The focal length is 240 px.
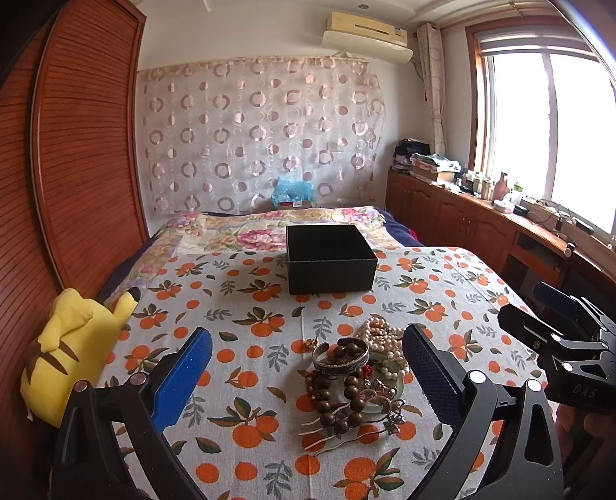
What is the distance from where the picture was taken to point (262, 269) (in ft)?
1.318

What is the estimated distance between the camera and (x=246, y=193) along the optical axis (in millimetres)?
2063

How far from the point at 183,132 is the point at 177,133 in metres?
0.060

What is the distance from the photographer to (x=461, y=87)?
1.348 metres

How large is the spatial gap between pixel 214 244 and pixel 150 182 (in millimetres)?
1335

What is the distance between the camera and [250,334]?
0.275 m

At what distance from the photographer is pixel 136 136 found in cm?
152.2

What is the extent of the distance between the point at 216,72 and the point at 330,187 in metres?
1.555

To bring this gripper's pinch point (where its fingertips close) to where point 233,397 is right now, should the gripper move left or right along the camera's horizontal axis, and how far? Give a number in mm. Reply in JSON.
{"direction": "left", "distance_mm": 74}

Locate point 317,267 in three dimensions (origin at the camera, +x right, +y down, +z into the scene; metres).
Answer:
(0.014, 0.007, 0.322)

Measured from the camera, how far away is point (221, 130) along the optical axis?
173.0 cm

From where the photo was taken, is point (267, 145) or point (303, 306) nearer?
point (303, 306)

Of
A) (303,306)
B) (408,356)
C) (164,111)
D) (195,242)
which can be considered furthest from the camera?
(164,111)

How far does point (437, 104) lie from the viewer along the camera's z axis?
159.3cm

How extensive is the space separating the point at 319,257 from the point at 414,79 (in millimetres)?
2541

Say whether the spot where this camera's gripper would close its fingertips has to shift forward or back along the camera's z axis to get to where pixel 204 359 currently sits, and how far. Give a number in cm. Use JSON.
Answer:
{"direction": "back", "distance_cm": 3.2}

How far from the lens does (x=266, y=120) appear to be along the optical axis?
1.788 metres

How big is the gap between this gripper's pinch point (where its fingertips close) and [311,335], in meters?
0.158

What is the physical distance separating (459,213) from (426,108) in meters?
1.301

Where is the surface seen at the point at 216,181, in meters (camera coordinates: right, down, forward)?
(-0.820, -0.727, 1.942)

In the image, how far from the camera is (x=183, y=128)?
1631 mm

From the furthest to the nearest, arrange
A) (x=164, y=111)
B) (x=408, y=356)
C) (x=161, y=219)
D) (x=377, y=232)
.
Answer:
(x=161, y=219)
(x=164, y=111)
(x=377, y=232)
(x=408, y=356)

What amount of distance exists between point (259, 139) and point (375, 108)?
1140 millimetres

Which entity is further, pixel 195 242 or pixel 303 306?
pixel 195 242

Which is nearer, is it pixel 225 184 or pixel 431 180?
pixel 431 180

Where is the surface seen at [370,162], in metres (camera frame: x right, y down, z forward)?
(0.602, -0.951, 2.082)

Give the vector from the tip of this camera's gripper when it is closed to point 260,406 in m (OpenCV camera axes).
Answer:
(-0.046, 0.105, 0.064)
